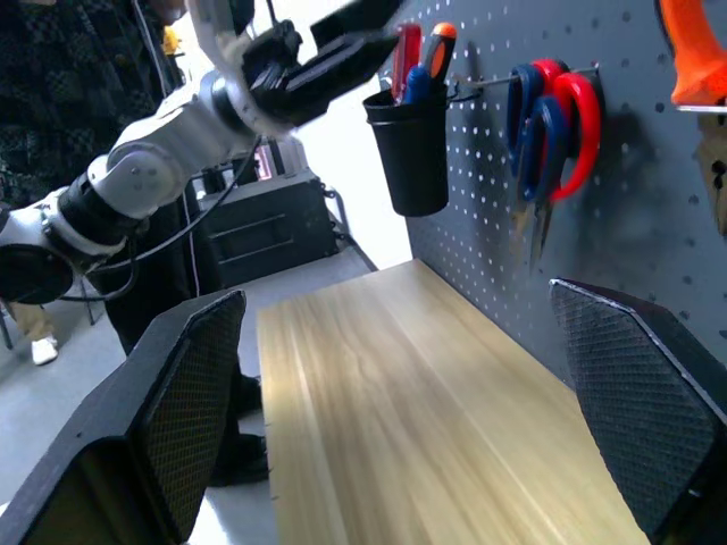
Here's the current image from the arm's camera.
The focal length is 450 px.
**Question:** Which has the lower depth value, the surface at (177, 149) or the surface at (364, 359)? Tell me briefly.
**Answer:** the surface at (177, 149)

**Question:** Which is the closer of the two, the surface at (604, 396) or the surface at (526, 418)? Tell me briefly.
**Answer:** The closer one is the surface at (604, 396).

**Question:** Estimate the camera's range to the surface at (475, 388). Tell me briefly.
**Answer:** Somewhere near 44 cm.

